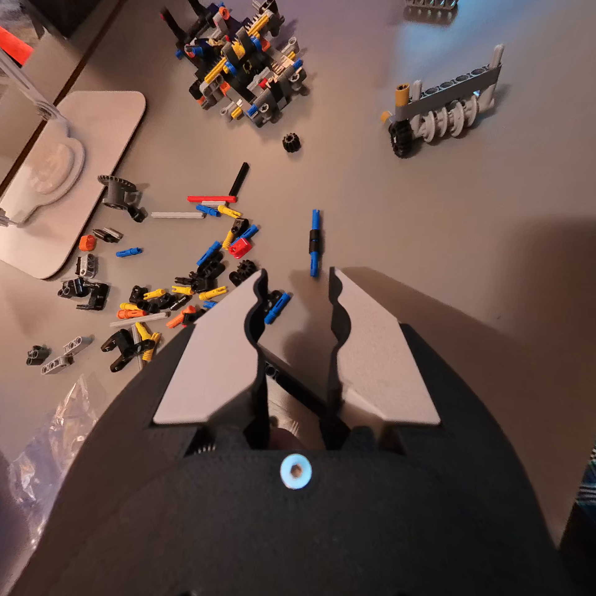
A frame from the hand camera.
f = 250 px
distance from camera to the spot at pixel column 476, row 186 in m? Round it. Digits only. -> 0.15
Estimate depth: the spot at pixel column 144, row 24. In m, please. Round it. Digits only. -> 0.32
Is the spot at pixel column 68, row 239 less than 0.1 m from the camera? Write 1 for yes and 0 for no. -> 0
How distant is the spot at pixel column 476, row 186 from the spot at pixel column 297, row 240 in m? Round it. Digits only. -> 0.11
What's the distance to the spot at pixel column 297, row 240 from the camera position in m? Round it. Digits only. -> 0.18
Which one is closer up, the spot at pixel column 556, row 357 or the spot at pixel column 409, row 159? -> spot at pixel column 556, row 357
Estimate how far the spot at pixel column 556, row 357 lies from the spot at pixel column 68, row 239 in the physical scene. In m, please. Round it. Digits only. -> 0.39
